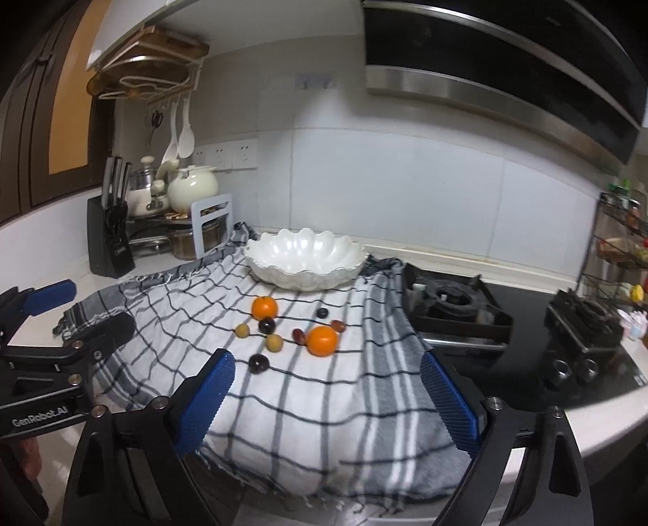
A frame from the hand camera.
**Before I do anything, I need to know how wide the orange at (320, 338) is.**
45 millimetres

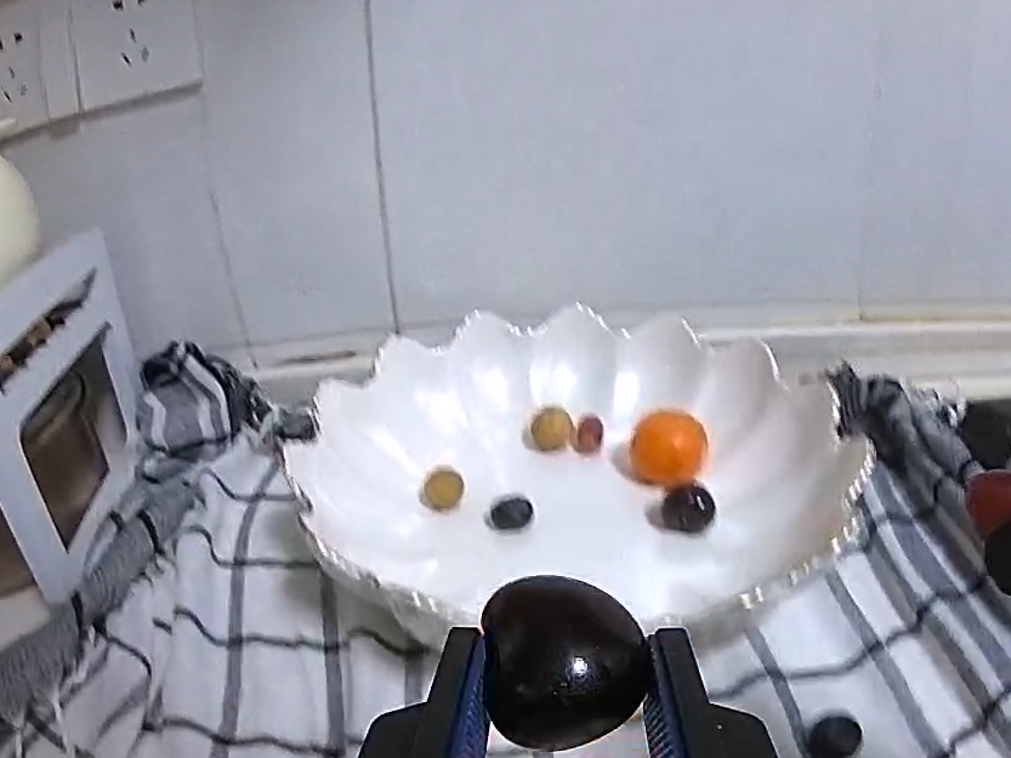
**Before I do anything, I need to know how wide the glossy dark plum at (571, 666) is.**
27 millimetres

